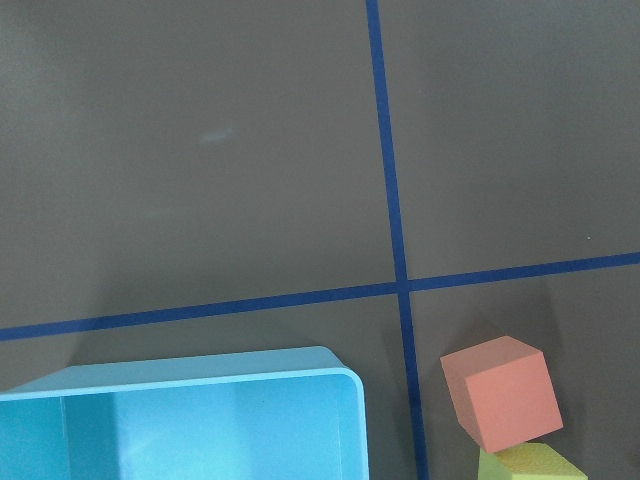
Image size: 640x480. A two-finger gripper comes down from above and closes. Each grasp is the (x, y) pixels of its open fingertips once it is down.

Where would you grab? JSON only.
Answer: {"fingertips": [[446, 402], [533, 339]]}

